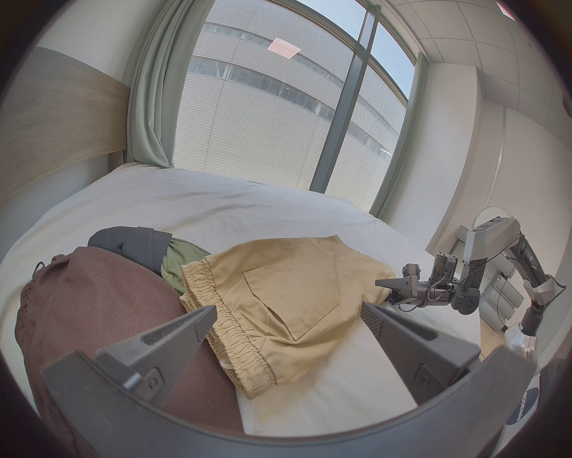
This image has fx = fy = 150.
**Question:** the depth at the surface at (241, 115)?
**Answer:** 35.8 inches

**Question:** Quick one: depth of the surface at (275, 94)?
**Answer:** 36.4 inches

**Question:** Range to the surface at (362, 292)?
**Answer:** 10.4 inches

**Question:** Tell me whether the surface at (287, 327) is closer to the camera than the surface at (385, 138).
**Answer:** Yes

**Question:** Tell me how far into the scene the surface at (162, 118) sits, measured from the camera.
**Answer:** 24.2 inches

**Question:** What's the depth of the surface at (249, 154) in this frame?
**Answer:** 42.9 inches

